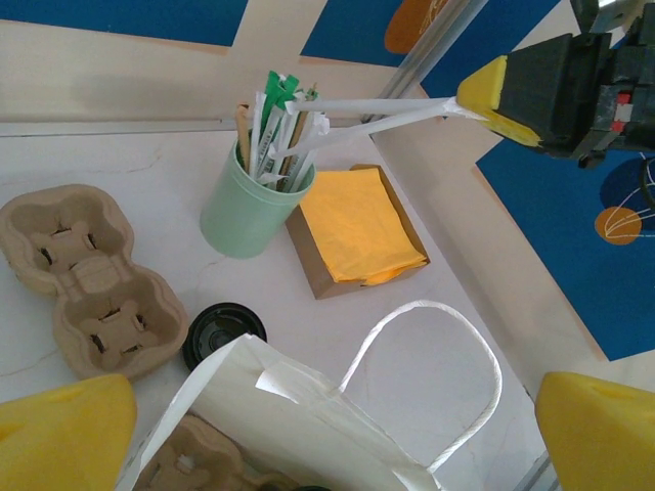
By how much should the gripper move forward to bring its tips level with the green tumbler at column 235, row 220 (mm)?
Still 395 mm.
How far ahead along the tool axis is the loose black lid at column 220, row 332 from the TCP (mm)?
Looks like 306 mm.
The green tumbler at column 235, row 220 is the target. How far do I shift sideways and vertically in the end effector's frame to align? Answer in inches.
To center the green tumbler at column 235, row 220 on the tool axis, the gripper moves 4.7 in to the left and 4.6 in down.
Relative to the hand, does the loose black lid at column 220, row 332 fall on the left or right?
Left!
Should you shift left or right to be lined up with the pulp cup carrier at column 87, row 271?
Left, judging by the image.
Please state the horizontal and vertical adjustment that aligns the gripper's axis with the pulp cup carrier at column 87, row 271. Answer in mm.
Go 235 mm to the left and 117 mm down.
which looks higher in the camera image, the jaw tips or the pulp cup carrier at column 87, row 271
The pulp cup carrier at column 87, row 271 is higher in the camera image.
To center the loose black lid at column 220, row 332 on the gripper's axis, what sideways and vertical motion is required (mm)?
In the gripper frame, pointing the fingers straight at the loose black lid at column 220, row 332 calls for a shift of 129 mm to the left and 222 mm down.
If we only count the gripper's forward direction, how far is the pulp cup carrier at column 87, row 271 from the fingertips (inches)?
10.4 in.
